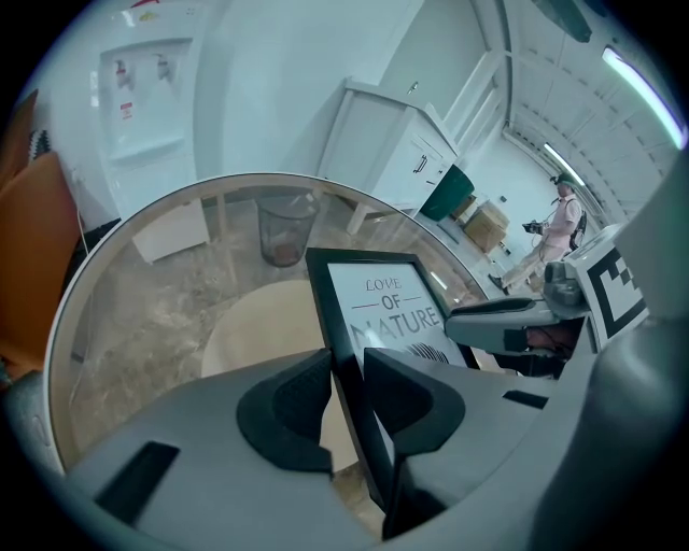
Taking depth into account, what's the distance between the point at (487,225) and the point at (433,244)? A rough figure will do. 275 cm
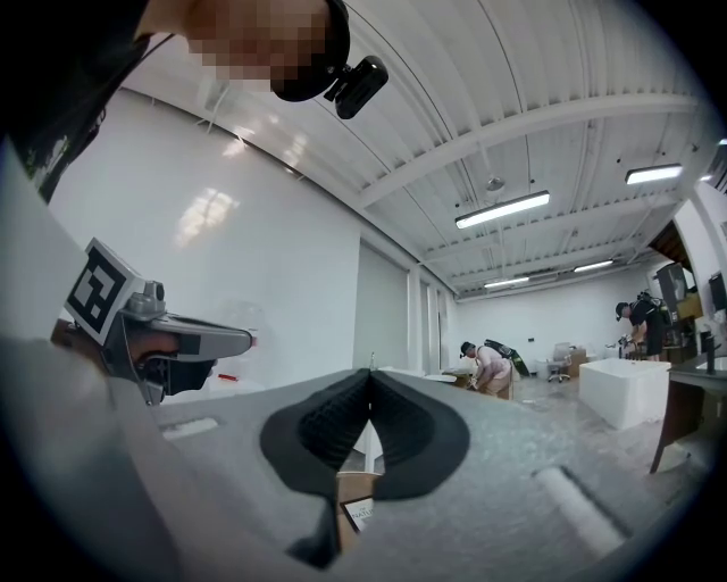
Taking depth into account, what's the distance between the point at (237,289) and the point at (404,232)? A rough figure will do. 252 cm
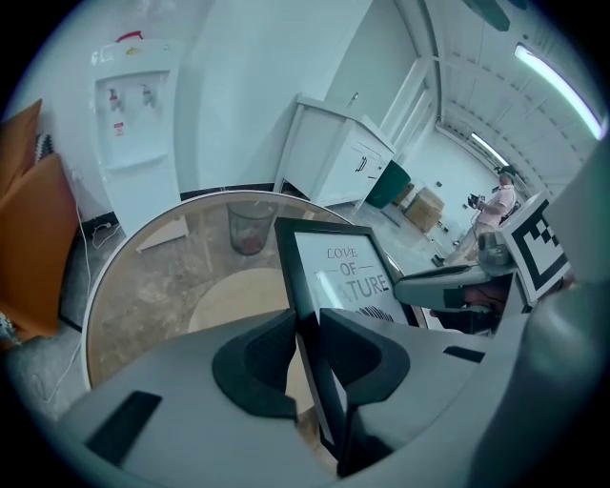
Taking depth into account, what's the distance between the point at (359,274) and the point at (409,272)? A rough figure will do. 154 cm
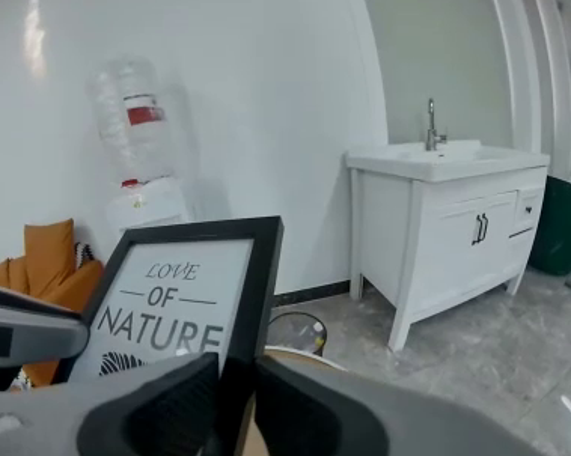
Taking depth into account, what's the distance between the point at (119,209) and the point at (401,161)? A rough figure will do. 101 cm
